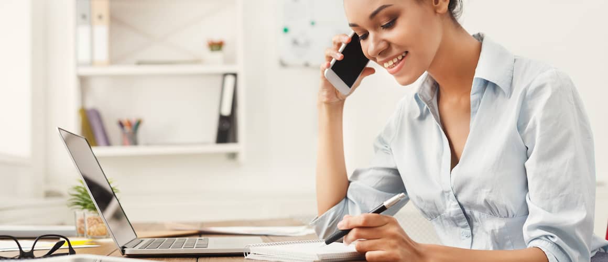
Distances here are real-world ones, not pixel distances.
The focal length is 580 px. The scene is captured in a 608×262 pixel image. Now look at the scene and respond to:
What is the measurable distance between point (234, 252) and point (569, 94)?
1.98 ft

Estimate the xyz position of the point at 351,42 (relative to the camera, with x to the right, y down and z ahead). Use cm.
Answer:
(10, -19, 129)

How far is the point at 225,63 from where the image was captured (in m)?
2.71

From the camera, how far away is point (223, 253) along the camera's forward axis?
883 mm

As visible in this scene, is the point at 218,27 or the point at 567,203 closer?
the point at 567,203

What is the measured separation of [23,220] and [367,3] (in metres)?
1.56

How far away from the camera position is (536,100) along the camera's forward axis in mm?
976

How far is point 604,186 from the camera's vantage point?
2725 millimetres

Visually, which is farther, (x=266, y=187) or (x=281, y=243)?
(x=266, y=187)

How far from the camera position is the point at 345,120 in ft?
9.09

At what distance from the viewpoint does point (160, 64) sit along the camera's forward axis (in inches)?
102

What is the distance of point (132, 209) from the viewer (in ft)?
8.57

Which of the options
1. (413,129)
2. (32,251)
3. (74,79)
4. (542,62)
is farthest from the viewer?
(74,79)

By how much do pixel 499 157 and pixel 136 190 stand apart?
2.02 meters

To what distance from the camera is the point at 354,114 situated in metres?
2.76

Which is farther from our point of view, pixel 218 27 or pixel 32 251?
pixel 218 27

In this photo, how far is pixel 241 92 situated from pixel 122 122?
0.54 meters

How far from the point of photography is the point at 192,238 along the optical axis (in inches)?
44.4

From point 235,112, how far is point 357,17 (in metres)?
1.61

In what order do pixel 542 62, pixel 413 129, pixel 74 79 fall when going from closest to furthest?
pixel 542 62 < pixel 413 129 < pixel 74 79

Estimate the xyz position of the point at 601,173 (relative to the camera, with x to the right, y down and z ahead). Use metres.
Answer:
(1.41, 0.20, 2.76)

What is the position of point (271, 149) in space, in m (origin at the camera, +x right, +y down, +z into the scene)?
(-0.15, 0.09, 2.76)

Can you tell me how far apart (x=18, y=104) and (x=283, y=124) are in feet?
3.77
